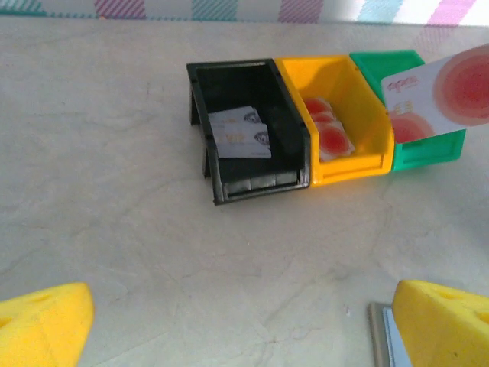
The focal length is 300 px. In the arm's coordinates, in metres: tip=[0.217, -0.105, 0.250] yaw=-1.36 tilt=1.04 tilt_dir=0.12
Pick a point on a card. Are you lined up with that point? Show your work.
Card: at (438, 97)
Spot straight below the gripper: (203, 352)
Offset right in the image ≈ 0.155 m
Offset up in the image ≈ 0.154 m
Image right, in the arm's axes = (cos(yaw), sin(yaw)) = (cos(-1.36), sin(-1.36)) = (0.209, -0.978)
Image up, in the arm's axes = (-sin(yaw), cos(yaw)) = (0.978, 0.209)
Move = offset right · image right + offset up · image up = 0.155 · (0.209, -0.978) + 0.154 · (0.978, 0.209) = (0.183, -0.119) m
New position = tip + move = (0.217, -0.105) + (0.183, -0.119) = (0.400, -0.224) m
Length of the move = √(0.183² + (-0.119)²) = 0.218 m
Lined up (within 0.02 m)? 0.218 ≥ 0.02, so no
